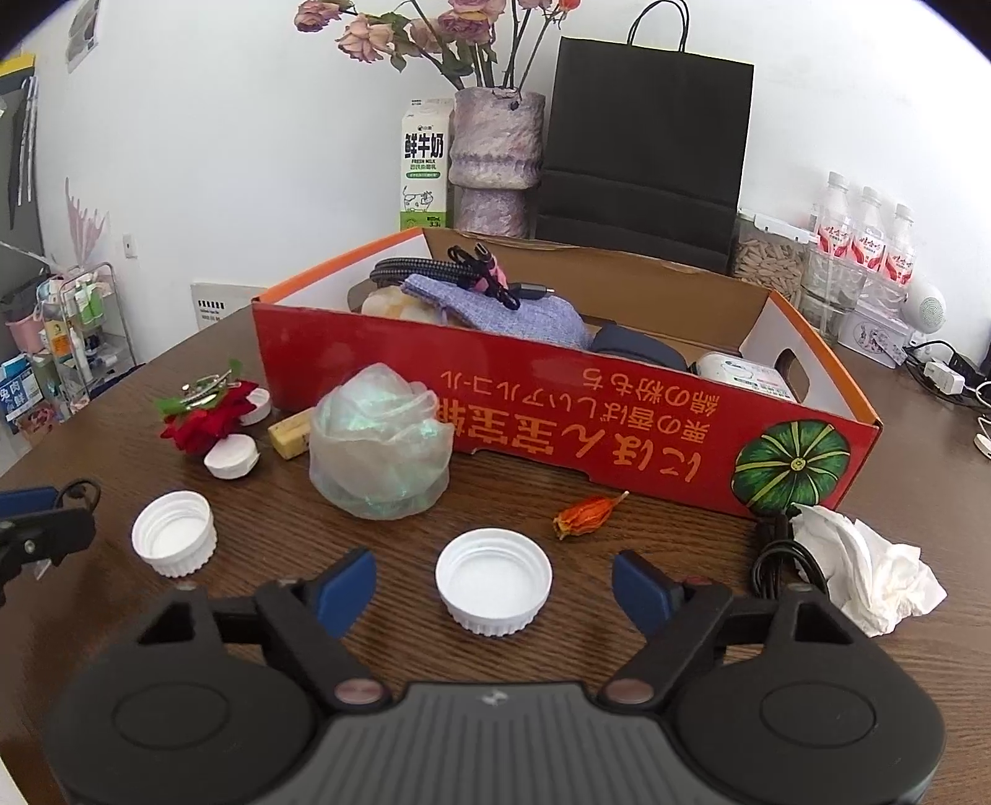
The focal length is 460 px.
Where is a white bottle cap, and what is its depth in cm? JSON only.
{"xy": [173, 535], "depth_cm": 16.4}
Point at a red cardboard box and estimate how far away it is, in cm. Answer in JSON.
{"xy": [645, 428], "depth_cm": 19.6}
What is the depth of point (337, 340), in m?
0.21
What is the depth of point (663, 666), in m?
0.06
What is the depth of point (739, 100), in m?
0.37
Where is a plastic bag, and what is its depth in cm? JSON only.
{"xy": [379, 451], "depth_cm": 17.2}
